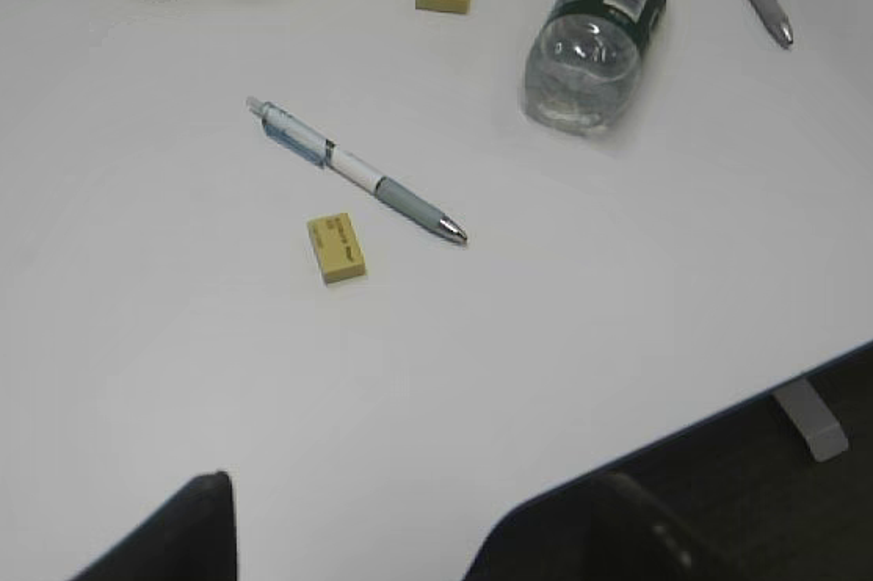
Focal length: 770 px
If you cropped rows off the top of the photo one at a time, which of the bottle located at (583, 64) or the small yellow eraser located at (333, 237) would disappear first?
The bottle
Someone sees this photo reflected in a mirror. Which half, right or left, should they look at to find the bottle located at (583, 64)?
Left
If this photo is mirrored horizontally, which side of the blue-and-grey pen located at (284, 127) will the bottle located at (583, 64) be on, left or right?
Left
With y measured downward from the top of the image, whose center has the lower y number, the blue-and-grey pen located at (284, 127) or the small yellow eraser located at (333, 237)?
The blue-and-grey pen
